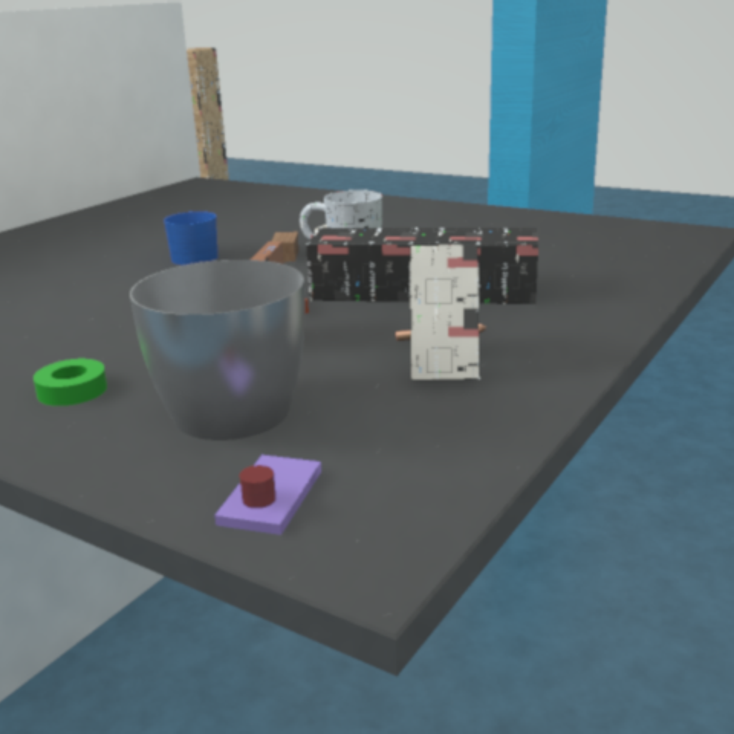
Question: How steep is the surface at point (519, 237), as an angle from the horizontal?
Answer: 1 degree.

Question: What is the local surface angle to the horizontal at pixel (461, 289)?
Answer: 66 degrees.

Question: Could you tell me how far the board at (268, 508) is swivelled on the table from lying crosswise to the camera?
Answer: 74 degrees.

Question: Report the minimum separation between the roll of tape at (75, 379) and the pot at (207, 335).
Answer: 7.5 cm.

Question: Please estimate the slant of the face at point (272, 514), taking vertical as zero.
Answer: 89 degrees.

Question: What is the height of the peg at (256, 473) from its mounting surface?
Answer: 2.0 cm.

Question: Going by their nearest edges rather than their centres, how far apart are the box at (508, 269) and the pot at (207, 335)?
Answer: 22.2 cm.

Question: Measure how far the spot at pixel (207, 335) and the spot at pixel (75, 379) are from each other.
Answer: 19.7 cm.

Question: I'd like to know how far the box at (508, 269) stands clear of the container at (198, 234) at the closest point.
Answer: 18.3 cm.

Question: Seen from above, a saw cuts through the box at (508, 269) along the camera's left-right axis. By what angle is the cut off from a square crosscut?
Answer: 80 degrees.

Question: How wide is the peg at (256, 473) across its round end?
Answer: 2.4 cm.

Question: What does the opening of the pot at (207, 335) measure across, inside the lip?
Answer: 13.6 cm.

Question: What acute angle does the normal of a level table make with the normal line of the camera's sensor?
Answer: 66 degrees.

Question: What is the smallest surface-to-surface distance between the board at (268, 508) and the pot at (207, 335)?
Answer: 4.2 cm.

